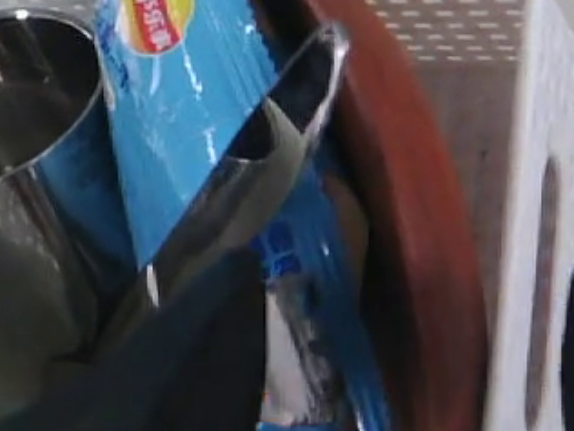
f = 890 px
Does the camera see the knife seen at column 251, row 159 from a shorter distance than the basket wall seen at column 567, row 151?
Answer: Yes
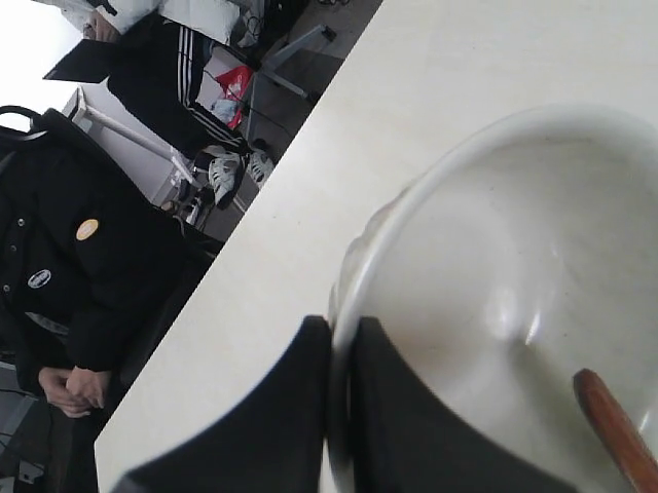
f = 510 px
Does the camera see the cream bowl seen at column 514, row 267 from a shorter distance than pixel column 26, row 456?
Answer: Yes
